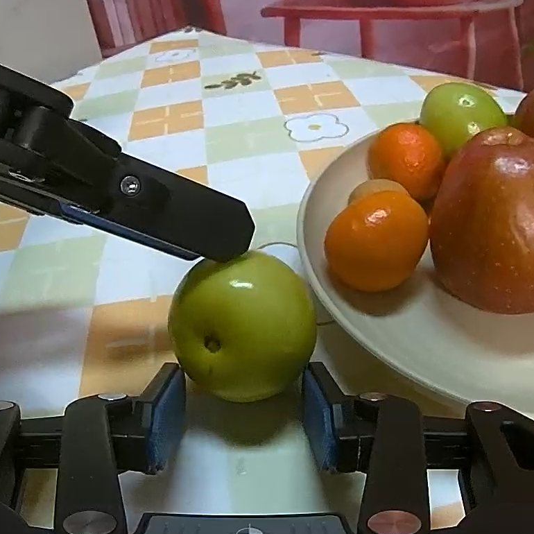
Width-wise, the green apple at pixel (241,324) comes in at 40 mm.
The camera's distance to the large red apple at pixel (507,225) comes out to 146 mm.
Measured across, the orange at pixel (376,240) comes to 34 mm.
